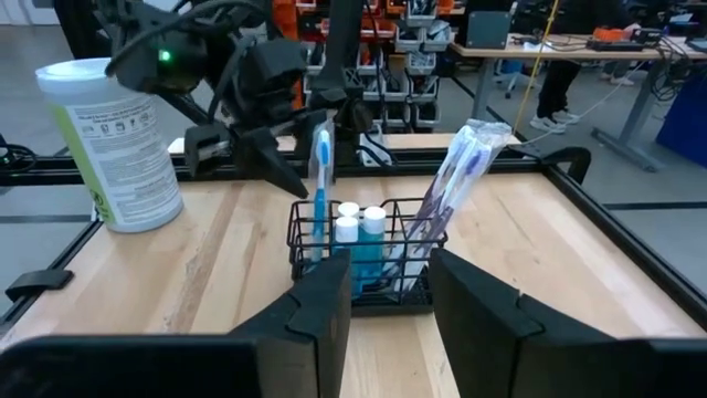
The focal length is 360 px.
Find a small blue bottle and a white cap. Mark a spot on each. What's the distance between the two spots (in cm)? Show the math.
Small blue bottle: pixel (373, 213), depth ≈ 36.1 cm
White cap: pixel (347, 222), depth ≈ 35.1 cm
Gap in the image plane ≈ 2.8 cm
Depth gap = 36.1 − 35.1 = 1.0 cm
Distance = √(gap in the image plane² + depth gap²) = √(2.8² + 1.0²) = 3.0 cm
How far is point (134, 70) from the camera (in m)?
0.31
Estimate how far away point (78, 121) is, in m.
0.40
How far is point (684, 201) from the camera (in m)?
2.10
